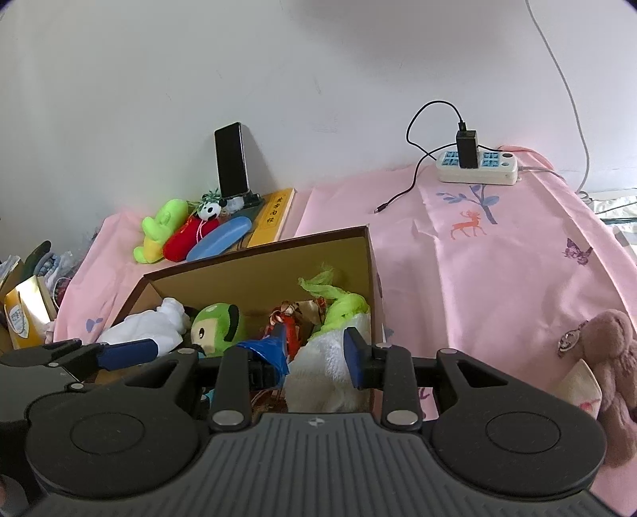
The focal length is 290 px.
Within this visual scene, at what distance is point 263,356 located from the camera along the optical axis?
99 mm

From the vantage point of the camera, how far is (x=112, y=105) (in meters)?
0.555

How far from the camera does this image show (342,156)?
24.57 inches

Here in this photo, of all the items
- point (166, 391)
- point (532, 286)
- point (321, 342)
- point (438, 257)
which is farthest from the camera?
point (438, 257)

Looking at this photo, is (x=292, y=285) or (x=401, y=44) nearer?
(x=292, y=285)

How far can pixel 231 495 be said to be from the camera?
0.116 feet

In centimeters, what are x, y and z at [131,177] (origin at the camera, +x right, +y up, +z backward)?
(-52.1, 22.8, -69.1)

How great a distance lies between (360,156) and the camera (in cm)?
62.0

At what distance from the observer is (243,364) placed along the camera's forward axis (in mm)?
81

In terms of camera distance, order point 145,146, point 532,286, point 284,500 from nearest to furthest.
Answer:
point 284,500 < point 532,286 < point 145,146

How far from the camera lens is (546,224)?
13.96 inches

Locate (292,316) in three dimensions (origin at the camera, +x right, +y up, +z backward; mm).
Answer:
(-25, -57, -290)

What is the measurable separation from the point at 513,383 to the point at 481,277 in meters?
0.310

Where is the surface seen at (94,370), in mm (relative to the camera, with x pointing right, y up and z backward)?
(-150, -75, -147)

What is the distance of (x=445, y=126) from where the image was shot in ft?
1.793

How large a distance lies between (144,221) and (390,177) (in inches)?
21.57

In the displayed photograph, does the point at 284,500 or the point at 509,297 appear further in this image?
the point at 509,297

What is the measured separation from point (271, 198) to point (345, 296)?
44.1 cm

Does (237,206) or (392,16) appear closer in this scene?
(392,16)

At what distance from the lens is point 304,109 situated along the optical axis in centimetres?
56.4

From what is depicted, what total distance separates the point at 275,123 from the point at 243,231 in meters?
0.246

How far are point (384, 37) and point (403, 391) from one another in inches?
23.93

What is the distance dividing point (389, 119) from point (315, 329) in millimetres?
470
